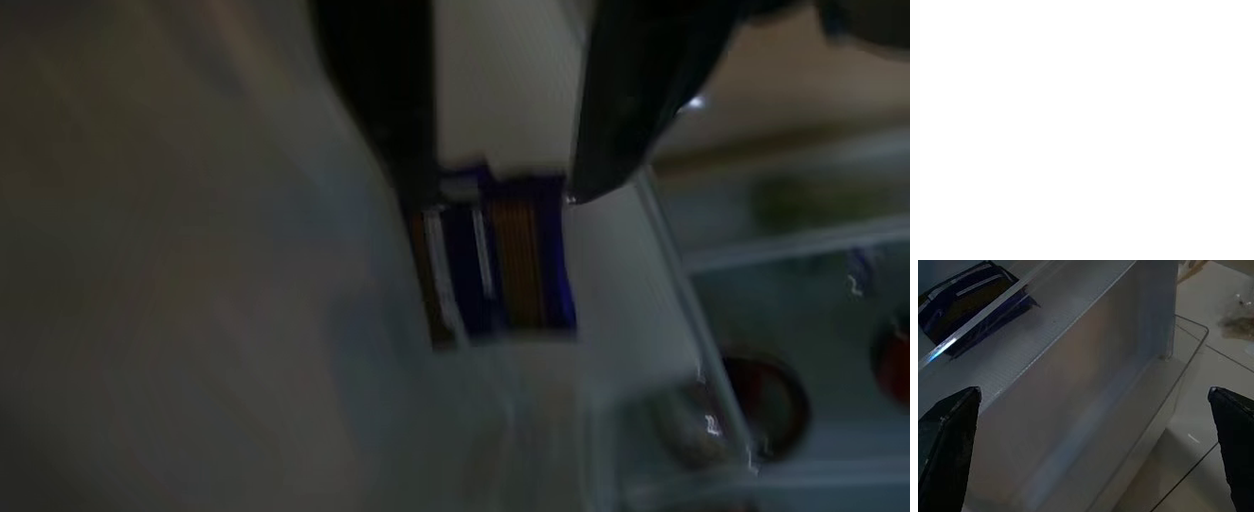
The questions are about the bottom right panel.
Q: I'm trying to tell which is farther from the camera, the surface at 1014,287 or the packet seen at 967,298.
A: packet seen at 967,298
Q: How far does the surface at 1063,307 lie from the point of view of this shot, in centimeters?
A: 24.7
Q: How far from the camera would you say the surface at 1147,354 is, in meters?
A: 0.623
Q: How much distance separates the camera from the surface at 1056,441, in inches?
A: 20.2
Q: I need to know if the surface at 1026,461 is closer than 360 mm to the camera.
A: No.
